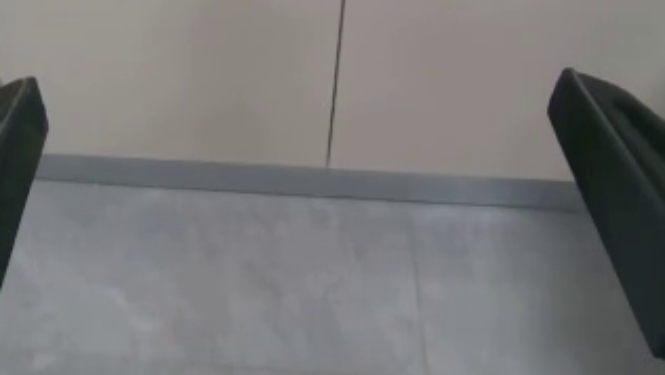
the camera and the spot at column 337, row 306 less than 500 millimeters apart? Write 1 for yes and 0 for no.
Answer: 0
Range to the spot at column 337, row 359?
Answer: 850 millimeters
Would you say the spot at column 142, row 127 is behind the spot at column 472, row 5, depth-wise, from the camera's view? Write 1 for yes and 0 for no.
Answer: 1
How far is the spot at column 476, row 93 away from the spot at column 142, row 127?
Answer: 406 millimeters
Guess how far the spot at column 102, row 66 is from the lens.
Answer: 760 millimeters
Distance, the spot at column 337, row 359 to the spot at column 337, row 306?
Answer: 74 millimeters
